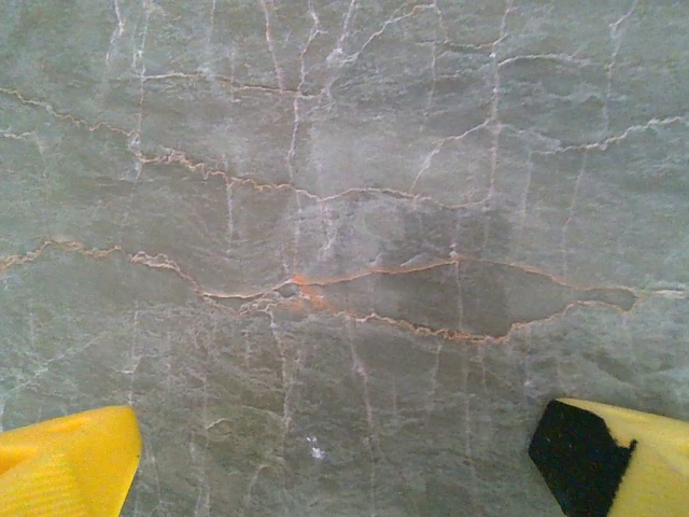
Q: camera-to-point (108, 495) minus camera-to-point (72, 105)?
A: -1.3 inches.
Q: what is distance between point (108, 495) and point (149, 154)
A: 3.1 inches.
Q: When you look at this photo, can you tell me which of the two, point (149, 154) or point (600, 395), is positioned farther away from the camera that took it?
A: Point (149, 154).
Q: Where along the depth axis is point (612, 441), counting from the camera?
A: 2.9 inches.
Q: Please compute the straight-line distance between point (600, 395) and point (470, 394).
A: 1.0 inches.
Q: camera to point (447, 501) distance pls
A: 3.7 inches.
